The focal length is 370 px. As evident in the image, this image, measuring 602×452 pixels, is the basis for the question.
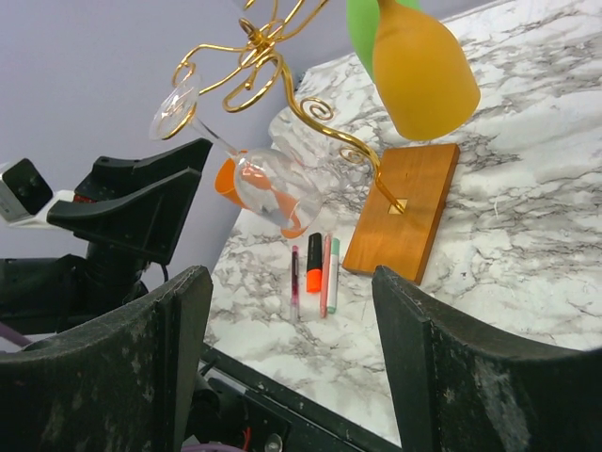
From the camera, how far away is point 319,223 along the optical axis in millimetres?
652

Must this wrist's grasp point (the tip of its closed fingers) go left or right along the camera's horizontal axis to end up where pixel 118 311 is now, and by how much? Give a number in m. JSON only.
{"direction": "left", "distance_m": 0.044}

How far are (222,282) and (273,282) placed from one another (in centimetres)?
14.7

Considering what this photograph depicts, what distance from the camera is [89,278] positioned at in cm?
33.3

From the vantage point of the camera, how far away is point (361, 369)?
0.475 meters

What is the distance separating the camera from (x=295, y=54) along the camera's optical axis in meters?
0.936

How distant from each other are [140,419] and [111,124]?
0.708m

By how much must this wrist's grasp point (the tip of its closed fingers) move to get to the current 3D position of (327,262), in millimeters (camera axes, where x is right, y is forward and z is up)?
(44, 436, -33)

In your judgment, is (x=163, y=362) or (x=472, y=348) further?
(x=163, y=362)

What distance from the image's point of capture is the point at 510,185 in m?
0.464

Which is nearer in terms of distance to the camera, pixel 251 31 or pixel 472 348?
pixel 472 348

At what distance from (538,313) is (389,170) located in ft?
0.939

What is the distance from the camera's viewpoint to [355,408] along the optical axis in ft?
1.496

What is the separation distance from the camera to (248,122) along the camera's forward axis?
0.893m

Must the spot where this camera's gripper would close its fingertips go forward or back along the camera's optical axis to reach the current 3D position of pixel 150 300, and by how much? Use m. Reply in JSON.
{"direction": "back", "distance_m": 0.043}

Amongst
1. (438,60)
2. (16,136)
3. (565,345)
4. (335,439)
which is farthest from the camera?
(16,136)

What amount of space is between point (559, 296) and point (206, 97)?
73.8cm

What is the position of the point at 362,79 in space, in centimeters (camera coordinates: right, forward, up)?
(12.4, 77.7, 31.5)

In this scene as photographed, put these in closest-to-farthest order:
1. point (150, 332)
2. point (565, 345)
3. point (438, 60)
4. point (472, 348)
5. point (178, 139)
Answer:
point (472, 348) → point (150, 332) → point (438, 60) → point (565, 345) → point (178, 139)

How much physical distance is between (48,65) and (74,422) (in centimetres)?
72.7

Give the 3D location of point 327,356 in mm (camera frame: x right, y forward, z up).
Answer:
(33, 515, -178)

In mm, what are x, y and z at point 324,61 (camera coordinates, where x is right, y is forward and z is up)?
(53, 922, 419)

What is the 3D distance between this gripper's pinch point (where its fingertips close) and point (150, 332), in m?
0.065

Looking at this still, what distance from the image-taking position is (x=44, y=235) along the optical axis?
23.89 inches

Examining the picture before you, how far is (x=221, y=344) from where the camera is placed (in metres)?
0.666

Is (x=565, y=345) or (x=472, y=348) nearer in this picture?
(x=472, y=348)

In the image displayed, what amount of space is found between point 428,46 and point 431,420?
0.955ft
